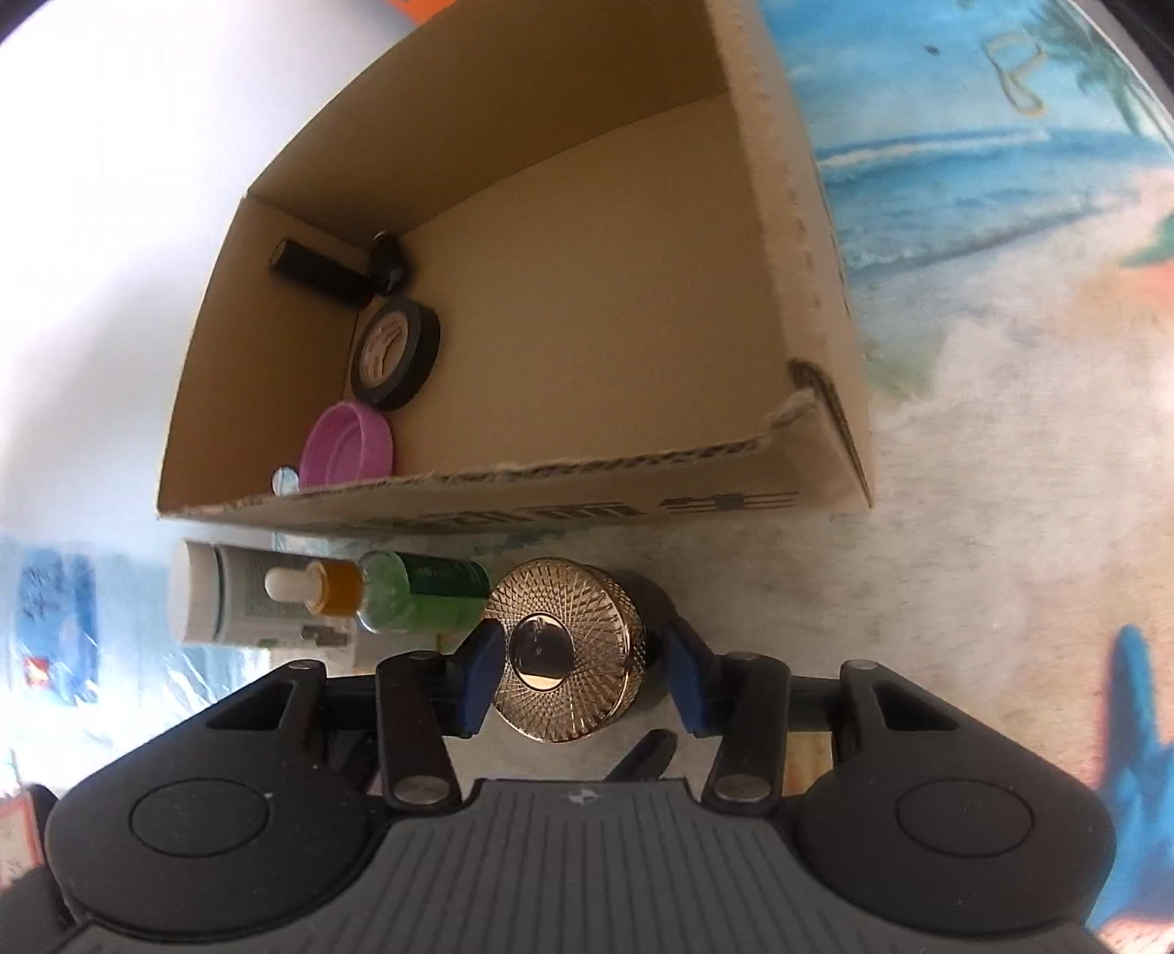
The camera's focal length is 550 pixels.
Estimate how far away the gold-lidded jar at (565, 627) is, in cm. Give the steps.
Actual size ≈ 4.8 cm
Opposite edges: (558, 558), (578, 738)
Size in pixels = √((578 - 558)² + (738 - 558)²) = 181 px
Distance = focal length × actual size / size in pixels = 550 × 4.8 / 181 = 14.6 cm
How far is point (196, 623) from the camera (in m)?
0.189
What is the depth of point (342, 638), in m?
0.204
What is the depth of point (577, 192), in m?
0.234
